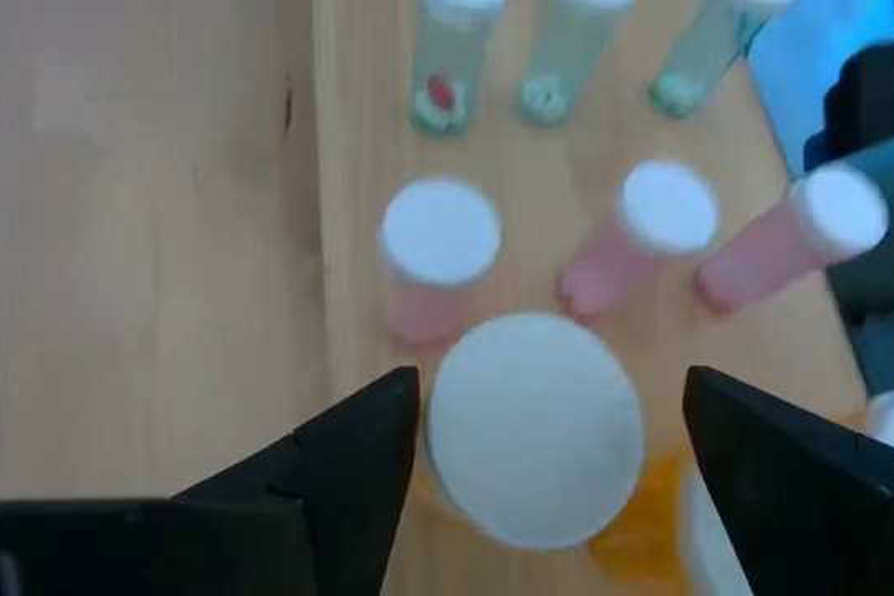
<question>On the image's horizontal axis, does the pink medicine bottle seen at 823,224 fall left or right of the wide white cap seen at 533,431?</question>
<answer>right</answer>
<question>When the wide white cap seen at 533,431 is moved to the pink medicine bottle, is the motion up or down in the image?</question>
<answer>up</answer>
